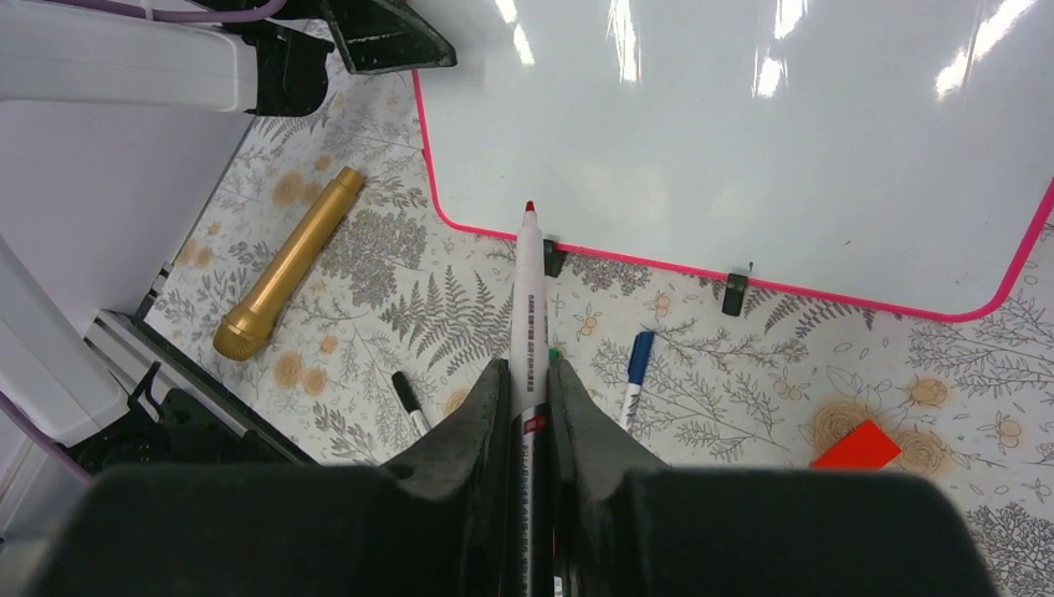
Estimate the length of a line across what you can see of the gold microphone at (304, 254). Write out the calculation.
Physical size ≈ 23.3 cm
Edge pixels: (223, 356), (364, 179)
Size in the image = √((364 - 223)² + (356 - 179)²) = 226 px
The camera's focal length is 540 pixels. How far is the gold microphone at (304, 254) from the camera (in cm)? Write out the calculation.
Depth = focal length · physical size / size in the image = 540 · 23.3 / 226 = 55.7 cm
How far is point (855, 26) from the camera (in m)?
0.289
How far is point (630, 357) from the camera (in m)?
0.422
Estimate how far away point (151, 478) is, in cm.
3.4
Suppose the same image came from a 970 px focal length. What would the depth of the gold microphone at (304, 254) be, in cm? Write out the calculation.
Depth = focal length · physical size / size in the image = 970 · 23.3 / 226 = 100.0 cm
